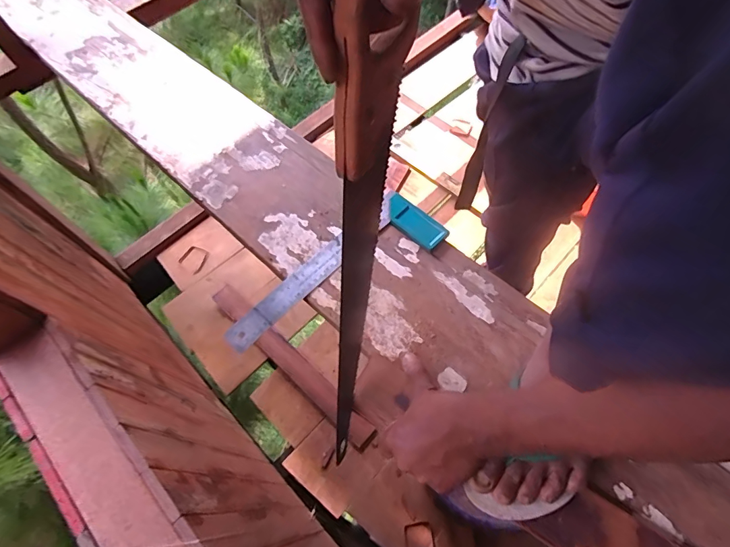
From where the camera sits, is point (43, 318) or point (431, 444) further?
point (43, 318)

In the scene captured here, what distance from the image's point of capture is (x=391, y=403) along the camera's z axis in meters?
0.471

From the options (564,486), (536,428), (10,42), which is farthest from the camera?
(10,42)

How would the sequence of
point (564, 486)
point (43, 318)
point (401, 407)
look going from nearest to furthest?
point (564, 486) → point (401, 407) → point (43, 318)

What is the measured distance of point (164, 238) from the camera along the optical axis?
4.610ft

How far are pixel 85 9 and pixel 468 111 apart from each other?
113.0cm

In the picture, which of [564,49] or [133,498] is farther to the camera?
[133,498]

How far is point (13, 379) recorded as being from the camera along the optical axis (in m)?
0.548

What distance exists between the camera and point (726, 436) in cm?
24.1

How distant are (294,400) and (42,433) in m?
0.663

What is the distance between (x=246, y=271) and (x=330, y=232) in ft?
2.567

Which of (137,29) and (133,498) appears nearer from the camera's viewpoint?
(133,498)

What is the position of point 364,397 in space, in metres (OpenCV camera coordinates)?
(0.000, 0.141, 0.481)

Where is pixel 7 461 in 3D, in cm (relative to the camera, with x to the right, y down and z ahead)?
(-85.2, 44.8, 104.7)

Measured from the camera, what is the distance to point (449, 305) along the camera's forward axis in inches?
20.81

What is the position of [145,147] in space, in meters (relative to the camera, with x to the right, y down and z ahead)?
(-0.352, -0.203, 0.700)

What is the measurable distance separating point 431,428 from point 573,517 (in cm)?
16.1

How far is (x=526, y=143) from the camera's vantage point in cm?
49.1

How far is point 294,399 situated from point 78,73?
843 millimetres

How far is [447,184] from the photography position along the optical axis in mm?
1388

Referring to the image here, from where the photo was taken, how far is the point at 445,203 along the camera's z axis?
138.9 centimetres

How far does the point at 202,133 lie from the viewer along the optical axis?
2.289 ft

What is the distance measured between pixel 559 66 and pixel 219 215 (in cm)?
47.2
